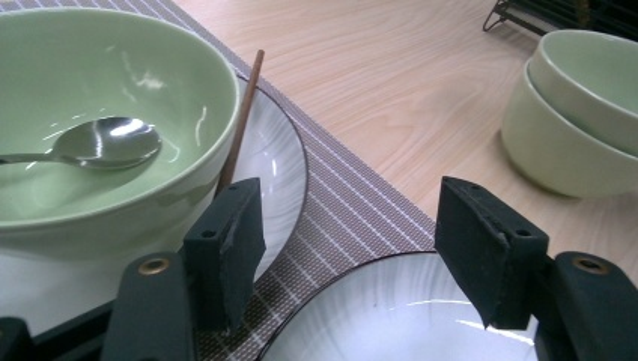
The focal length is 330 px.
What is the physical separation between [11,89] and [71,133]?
2.7 cm

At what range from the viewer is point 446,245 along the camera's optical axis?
9.5 centimetres

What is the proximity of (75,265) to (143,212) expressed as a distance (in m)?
0.08

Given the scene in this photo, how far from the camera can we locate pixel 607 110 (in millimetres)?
182

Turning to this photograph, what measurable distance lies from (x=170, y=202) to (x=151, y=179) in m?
0.07

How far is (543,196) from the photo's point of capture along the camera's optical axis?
9.83 inches

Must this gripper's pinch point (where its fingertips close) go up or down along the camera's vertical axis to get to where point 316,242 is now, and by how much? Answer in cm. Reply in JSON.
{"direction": "down", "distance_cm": 2.8}

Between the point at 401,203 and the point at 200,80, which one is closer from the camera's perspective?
the point at 200,80

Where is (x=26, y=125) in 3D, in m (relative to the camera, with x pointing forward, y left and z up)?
(0.151, 0.137, 0.026)

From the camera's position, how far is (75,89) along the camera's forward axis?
166 millimetres

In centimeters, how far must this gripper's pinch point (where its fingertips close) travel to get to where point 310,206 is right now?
8.9

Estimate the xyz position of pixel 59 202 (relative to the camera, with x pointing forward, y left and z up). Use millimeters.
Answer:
(162, 131, -11)

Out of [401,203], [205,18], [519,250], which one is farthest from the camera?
[205,18]

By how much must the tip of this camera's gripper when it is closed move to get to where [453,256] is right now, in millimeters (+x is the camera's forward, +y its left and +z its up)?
(-23, -28, -14)

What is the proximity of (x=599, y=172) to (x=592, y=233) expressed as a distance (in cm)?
5.6

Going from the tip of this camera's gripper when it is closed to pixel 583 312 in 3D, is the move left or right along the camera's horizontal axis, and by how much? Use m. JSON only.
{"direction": "right", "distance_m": 0.034}

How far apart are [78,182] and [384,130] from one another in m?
0.20

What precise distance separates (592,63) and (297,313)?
0.984 ft

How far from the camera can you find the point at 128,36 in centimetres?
16.4

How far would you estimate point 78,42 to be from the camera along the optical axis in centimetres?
15.8

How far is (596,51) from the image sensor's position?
0.25 m

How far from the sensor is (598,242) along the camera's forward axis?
9.04 inches

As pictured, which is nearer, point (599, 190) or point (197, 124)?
point (197, 124)

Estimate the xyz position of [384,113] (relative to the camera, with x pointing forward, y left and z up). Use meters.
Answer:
(0.275, -0.055, 0.056)

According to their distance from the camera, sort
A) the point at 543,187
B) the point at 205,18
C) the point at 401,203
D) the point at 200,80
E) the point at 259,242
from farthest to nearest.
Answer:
the point at 205,18 > the point at 543,187 > the point at 401,203 > the point at 200,80 > the point at 259,242

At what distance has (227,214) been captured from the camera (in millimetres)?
74

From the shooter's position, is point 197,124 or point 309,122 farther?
point 309,122
